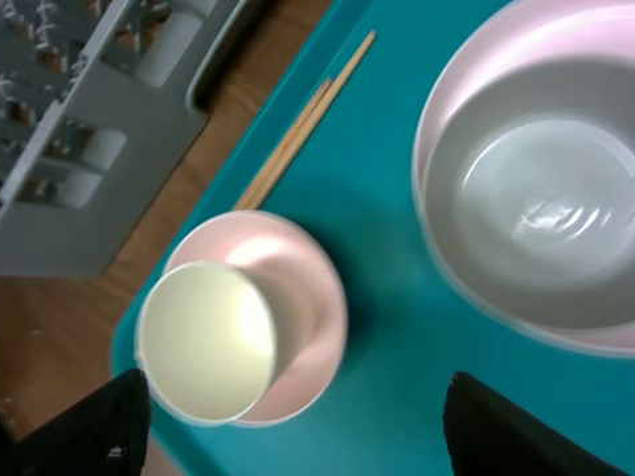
(1) Along the approach vector, what's the offset from the TCP to the bowl at 570,191? Use centimetres. Roughly is fine.
Solution: 14 cm ahead.
(2) Move the end effector until it points at the teal tray at 623,405 — how far in each direction, sideways and vertical? Use centimetres. Roughly is fine.
Solution: The move is 17 cm to the right and 10 cm down.
(3) Tell me how to nudge the arm so it's aiming right at the bowl at 570,191. Use centimetres. Roughly is fine.
Solution: 14 cm to the right and 0 cm up, roughly.
(4) Is the teal tray at 623,405 still farther away than 5.6 cm along the line the tool tip is pointing? (yes/no)
Solution: yes
